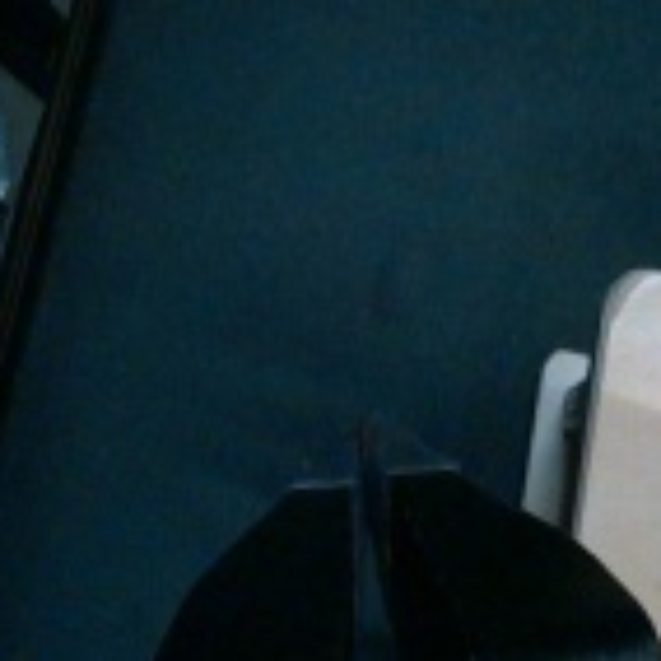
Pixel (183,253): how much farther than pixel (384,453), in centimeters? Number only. 13.0
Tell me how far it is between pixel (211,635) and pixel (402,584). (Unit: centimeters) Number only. 4.1
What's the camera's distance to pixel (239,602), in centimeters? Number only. 8.4
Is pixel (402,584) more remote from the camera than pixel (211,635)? yes
